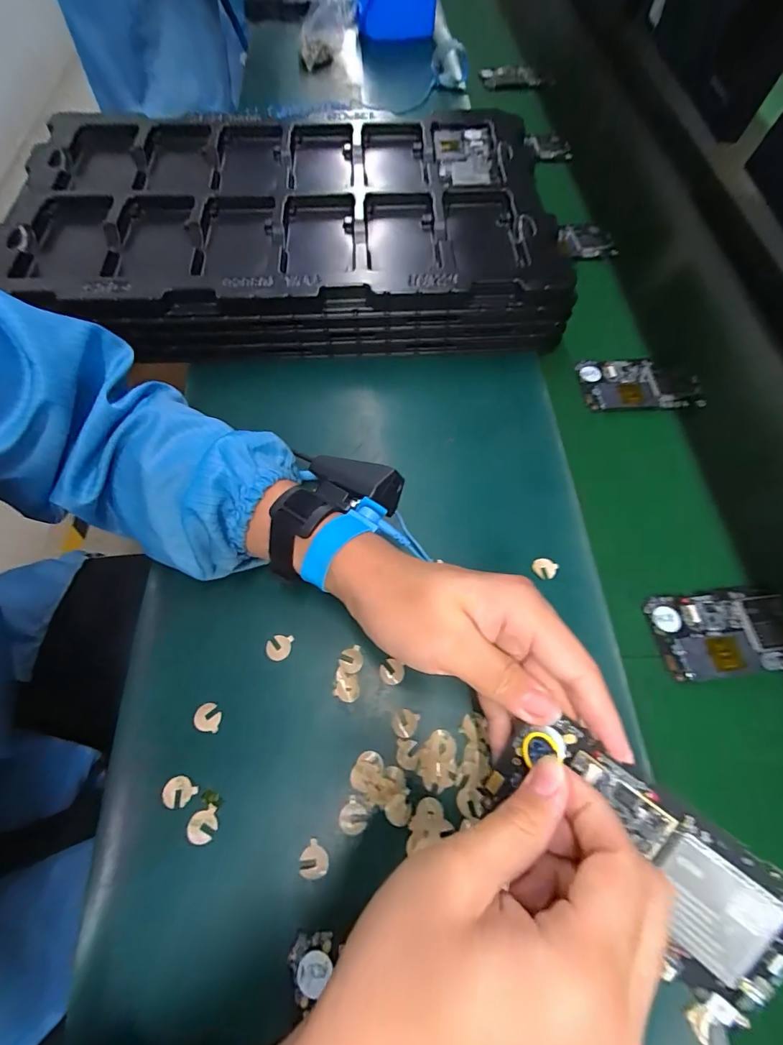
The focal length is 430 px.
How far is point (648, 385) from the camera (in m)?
0.440
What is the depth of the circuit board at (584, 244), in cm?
53.9
